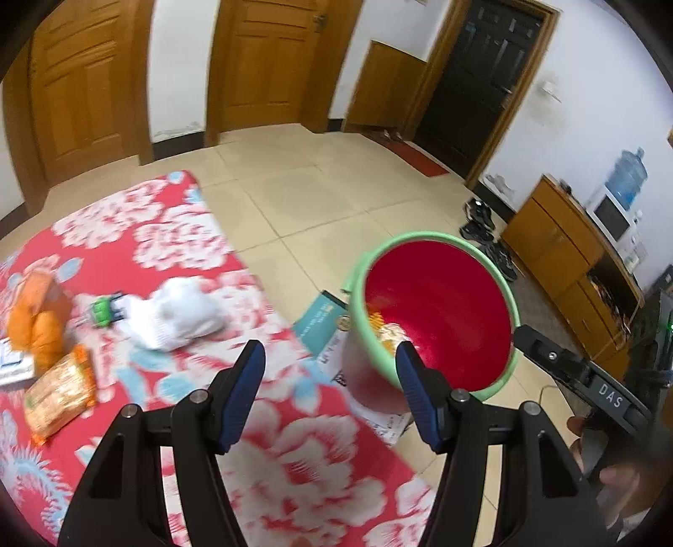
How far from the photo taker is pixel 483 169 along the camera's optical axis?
179.0 cm

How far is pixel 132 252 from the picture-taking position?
20.8cm

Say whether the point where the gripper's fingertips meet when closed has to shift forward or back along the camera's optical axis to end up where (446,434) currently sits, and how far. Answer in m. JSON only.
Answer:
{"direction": "back", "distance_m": 0.068}

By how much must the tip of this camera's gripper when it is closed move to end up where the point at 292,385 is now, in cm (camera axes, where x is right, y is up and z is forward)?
(-3.0, -4.3, 4.6)

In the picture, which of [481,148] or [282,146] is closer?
[282,146]

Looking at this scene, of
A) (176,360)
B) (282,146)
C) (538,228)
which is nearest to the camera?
(176,360)

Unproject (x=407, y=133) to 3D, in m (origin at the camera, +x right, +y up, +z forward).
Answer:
(0.753, 1.468, 2.257)

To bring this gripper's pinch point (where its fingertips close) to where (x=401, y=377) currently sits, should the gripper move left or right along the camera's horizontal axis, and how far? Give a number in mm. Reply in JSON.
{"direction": "right", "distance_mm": 30}

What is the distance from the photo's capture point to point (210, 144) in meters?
1.389

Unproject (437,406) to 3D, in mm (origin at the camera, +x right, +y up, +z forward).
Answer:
(34, -41, 72)

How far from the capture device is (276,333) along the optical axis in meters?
0.199

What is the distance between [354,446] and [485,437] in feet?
0.429

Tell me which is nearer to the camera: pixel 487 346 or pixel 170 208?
pixel 170 208

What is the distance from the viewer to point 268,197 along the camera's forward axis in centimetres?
118.8

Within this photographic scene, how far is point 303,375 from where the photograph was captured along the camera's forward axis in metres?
0.183

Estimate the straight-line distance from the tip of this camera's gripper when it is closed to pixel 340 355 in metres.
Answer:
0.383

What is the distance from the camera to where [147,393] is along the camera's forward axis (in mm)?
140

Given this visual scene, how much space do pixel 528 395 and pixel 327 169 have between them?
1649 mm

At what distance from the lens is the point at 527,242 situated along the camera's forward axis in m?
1.272

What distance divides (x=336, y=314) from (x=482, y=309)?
0.970 ft

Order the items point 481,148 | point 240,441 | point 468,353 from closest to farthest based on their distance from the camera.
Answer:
point 240,441
point 468,353
point 481,148

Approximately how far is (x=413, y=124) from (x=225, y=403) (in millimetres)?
2778

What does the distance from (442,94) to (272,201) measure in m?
2.043

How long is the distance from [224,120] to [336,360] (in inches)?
71.23

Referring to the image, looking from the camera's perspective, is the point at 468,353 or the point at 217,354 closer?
the point at 217,354

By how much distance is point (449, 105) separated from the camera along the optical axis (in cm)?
186.5

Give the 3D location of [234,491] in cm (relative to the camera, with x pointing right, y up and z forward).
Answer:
(-6.5, -14.0, 11.8)
